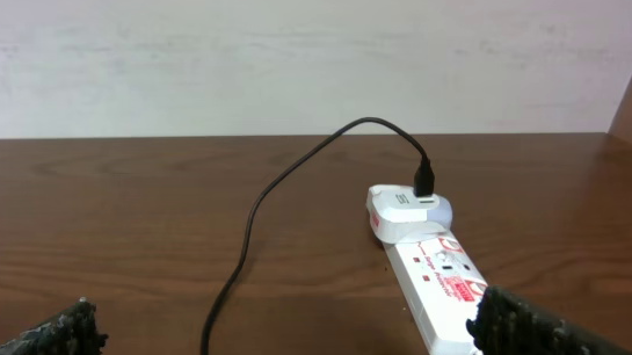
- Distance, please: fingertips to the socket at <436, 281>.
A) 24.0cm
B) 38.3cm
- A
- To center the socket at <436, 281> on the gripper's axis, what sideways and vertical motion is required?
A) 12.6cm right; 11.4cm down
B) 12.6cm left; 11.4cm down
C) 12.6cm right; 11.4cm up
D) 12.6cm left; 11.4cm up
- A
